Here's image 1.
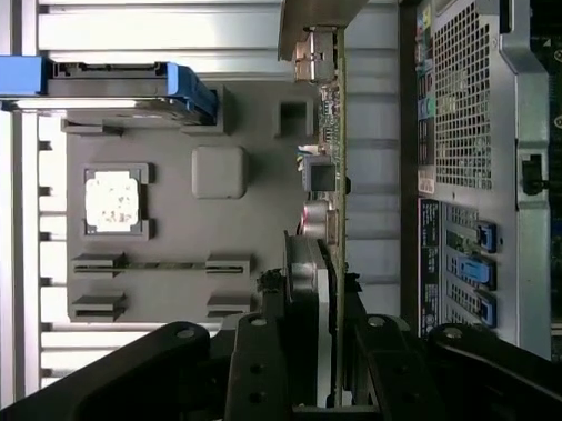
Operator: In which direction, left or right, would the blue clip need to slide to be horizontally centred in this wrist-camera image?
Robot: Right
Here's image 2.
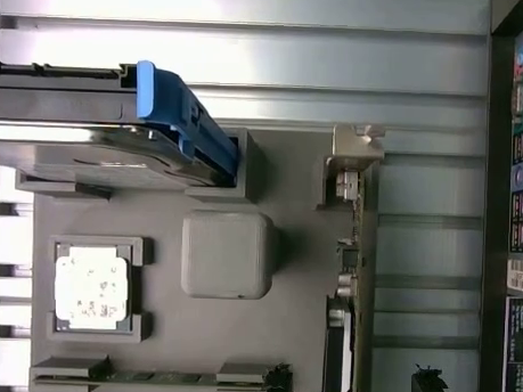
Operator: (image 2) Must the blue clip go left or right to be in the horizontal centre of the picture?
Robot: Right
